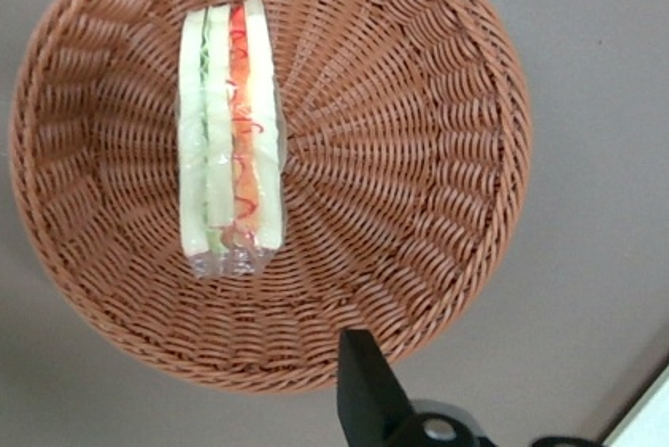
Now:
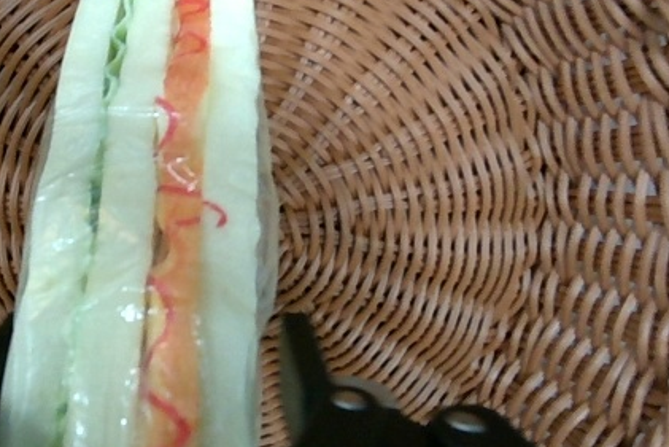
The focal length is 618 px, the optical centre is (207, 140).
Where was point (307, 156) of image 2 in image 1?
[303, 106]
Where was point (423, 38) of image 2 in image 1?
[360, 39]
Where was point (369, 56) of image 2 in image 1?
[331, 51]
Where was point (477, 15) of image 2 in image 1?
[388, 23]
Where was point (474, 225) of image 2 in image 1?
[398, 137]
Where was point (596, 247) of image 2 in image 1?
[462, 142]
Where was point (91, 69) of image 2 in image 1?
[193, 69]
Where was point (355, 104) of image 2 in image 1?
[325, 76]
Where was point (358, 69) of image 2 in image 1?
[326, 58]
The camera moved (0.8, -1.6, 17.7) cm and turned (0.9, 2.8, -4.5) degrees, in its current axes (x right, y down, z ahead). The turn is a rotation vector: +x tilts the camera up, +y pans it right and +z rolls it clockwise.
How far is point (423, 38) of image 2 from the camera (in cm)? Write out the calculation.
In image 1: (360, 39)
Lens distortion: small
Without the rotation = (360, 39) rotated by (-0.9, -2.8, 4.5) degrees = (335, 61)
Disparity in x = 335 - 423 = -88 px
Pixels from centre = 335 - 207 = 128 px
Depth = (focal length × move right - pixels from centre × move ahead) / disparity = (618 × 0.8 - 128 × 17.7) / (-88) = (494.4 - 2265.6) / (-88) = -1771.2 / (-88) = 20.1 cm
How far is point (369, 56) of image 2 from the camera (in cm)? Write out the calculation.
In image 1: (331, 51)
Lens distortion: small
Without the rotation = (331, 51) rotated by (-0.9, -2.8, 4.5) degrees = (306, 70)
Disparity in x = 306 - 369 = -63 px
Pixels from centre = 306 - 207 = 99 px
Depth = (focal length × move right - pixels from centre × move ahead) / disparity = (618 × 0.8 - 99 × 17.7) / (-63) = (494.4 - 1752.3) / (-63) = -1257.9 / (-63) = 20.0 cm
